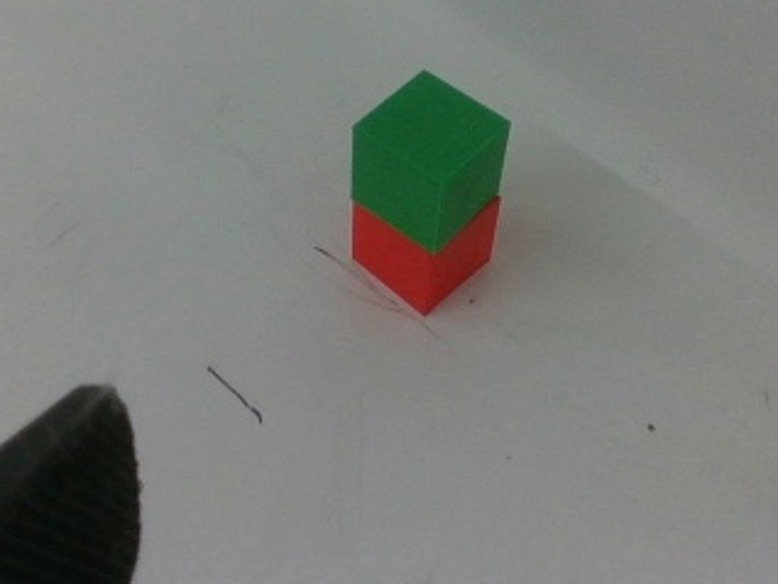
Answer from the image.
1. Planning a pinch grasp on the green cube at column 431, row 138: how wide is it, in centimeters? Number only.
6.8
